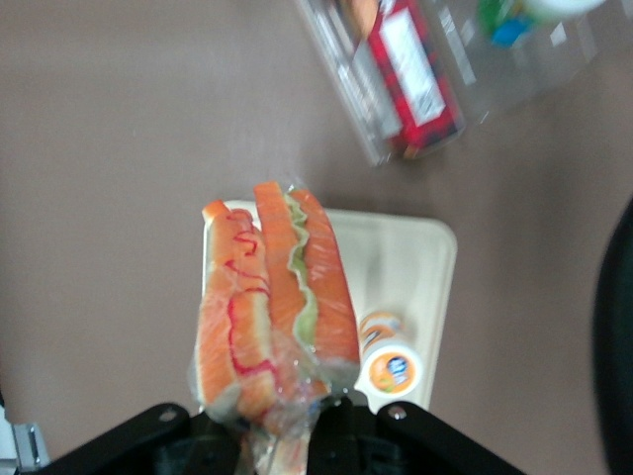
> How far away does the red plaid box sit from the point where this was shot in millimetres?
Around 265 mm.
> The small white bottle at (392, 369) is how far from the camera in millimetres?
The depth is 350 mm.
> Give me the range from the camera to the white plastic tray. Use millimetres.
413 mm, roughly.
